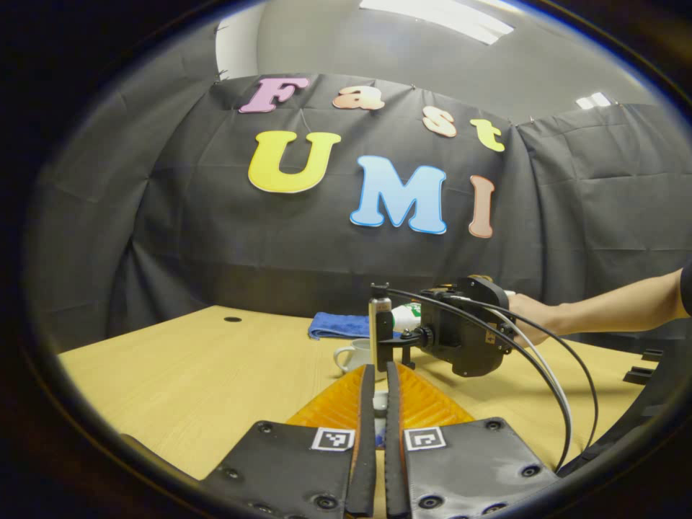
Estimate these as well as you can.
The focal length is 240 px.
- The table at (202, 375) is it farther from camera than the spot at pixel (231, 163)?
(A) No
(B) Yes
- A
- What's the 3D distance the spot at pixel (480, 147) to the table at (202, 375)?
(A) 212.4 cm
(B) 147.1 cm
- B
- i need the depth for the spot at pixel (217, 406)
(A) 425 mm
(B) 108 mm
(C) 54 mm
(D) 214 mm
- D
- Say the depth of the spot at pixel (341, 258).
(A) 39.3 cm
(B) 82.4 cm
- B
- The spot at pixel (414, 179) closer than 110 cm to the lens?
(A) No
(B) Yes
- B
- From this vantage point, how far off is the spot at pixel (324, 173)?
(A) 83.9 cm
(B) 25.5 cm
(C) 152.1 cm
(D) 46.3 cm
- A
